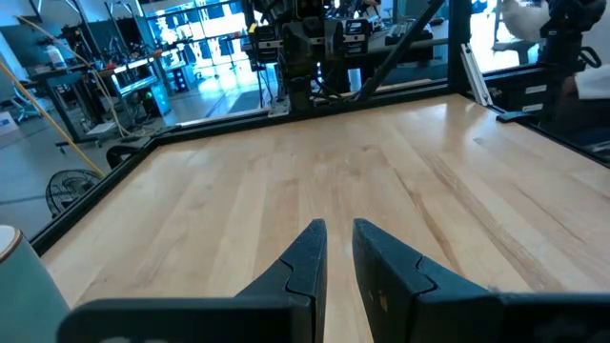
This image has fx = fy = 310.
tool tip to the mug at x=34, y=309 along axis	3.0 in
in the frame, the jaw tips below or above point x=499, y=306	Above
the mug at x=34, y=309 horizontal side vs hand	Left
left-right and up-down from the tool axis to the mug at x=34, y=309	8.1 in left, then 4.3 in down
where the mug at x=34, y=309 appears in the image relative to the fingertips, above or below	Below
